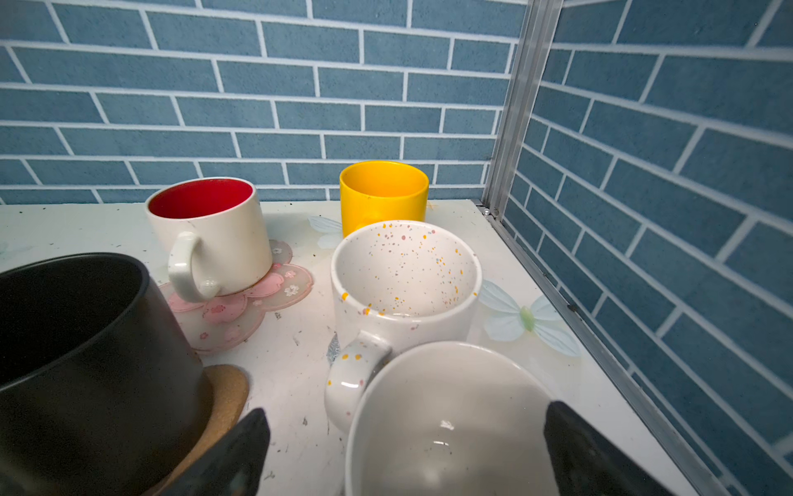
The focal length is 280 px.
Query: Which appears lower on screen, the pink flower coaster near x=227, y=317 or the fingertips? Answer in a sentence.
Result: In the photo, the fingertips appear lower than the pink flower coaster near x=227, y=317.
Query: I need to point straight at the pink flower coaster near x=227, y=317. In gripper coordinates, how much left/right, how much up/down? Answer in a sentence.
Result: It's 158 millimetres left and 71 millimetres down.
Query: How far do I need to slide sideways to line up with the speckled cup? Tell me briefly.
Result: Estimate: 3 millimetres right.
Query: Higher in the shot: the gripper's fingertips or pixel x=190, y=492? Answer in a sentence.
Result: In the shot, the gripper's fingertips appear higher than pixel x=190, y=492.
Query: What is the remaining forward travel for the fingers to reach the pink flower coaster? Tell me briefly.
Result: 139 millimetres or so.
